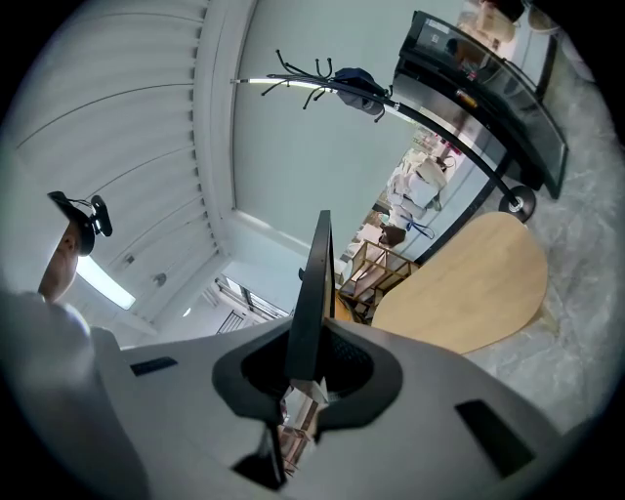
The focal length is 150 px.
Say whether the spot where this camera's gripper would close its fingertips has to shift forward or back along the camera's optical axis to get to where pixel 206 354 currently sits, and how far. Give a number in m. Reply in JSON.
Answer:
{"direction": "back", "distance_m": 0.055}

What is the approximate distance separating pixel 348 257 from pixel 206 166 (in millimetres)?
2207

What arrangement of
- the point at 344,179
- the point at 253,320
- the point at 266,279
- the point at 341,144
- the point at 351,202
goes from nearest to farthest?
1. the point at 341,144
2. the point at 344,179
3. the point at 351,202
4. the point at 266,279
5. the point at 253,320

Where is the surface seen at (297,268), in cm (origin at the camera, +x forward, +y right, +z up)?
(216.6, -24.5, -30.1)

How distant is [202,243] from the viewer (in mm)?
2221

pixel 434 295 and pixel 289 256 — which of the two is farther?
pixel 289 256

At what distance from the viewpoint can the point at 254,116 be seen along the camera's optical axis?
44.87 inches

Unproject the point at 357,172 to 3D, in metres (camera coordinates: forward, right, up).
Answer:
(1.208, 0.393, 0.675)

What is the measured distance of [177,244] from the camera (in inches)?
66.70

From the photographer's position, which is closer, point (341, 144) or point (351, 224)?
point (341, 144)

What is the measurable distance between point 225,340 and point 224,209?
2475 mm

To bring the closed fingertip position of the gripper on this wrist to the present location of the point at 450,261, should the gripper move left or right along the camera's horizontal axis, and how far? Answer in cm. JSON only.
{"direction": "right", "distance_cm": 62.4}

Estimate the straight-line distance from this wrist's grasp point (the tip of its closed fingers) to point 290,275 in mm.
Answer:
2353

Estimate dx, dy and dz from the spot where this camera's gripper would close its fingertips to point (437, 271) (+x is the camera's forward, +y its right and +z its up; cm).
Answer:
(47.5, 60.2, -6.3)

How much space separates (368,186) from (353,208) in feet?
0.943

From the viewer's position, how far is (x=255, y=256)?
2.443 meters

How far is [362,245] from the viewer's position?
136.2 centimetres

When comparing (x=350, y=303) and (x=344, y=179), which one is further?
(x=350, y=303)

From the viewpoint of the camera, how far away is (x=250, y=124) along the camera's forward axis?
3.962 feet

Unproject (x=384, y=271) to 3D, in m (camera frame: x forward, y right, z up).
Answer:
(1.169, 0.594, -0.204)

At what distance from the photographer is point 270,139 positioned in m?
1.267

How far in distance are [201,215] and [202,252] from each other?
73.9 cm

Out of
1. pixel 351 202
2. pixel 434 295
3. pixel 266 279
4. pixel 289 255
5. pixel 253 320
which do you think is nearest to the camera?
pixel 434 295

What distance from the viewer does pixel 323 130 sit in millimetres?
1065

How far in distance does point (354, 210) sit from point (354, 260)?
0.514 meters

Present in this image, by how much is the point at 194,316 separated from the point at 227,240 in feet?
16.273

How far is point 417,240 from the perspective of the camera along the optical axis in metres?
1.195
